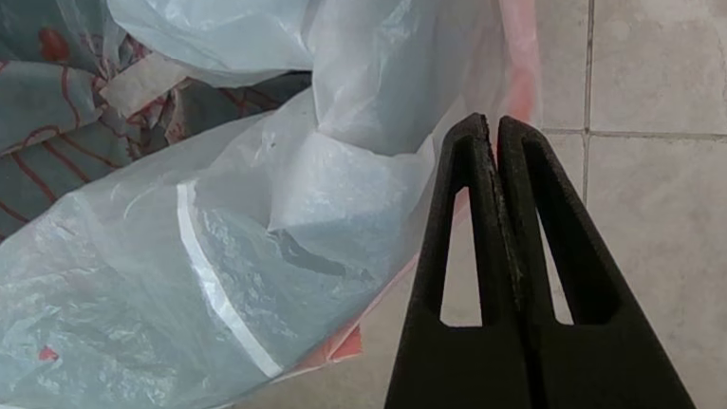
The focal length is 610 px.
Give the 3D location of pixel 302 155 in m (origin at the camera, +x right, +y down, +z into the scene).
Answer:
(-0.013, -0.011, 0.134)

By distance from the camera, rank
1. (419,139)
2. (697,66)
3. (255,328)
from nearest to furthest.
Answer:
(419,139)
(255,328)
(697,66)

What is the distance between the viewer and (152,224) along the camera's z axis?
0.16m

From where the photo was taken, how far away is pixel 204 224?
6.05 inches

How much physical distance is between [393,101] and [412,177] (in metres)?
0.02

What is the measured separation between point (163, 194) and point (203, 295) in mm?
28

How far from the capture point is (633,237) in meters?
0.40

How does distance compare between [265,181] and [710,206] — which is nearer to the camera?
[265,181]

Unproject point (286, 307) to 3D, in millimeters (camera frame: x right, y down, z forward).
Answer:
(-18, 24, 151)

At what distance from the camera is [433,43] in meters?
0.13

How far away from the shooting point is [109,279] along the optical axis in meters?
0.17

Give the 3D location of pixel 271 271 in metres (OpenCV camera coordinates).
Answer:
(-0.021, 0.015, 0.149)

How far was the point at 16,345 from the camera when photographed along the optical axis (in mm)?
183

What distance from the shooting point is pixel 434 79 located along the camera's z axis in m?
0.13

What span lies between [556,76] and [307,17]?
0.944 feet

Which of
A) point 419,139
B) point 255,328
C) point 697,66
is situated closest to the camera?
point 419,139

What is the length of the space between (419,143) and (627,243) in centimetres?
32.3

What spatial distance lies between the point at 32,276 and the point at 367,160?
0.349ft

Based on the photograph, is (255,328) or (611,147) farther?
(611,147)

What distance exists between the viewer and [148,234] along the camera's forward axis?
0.16 metres

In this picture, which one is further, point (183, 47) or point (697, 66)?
point (697, 66)

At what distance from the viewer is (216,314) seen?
0.518ft

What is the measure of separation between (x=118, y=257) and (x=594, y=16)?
305 millimetres
